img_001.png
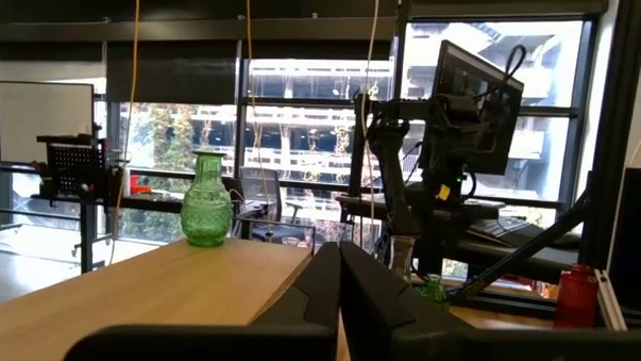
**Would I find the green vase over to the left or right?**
Left

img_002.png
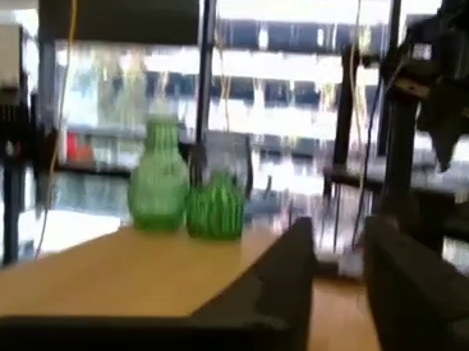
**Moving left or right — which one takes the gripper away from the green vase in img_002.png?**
Right

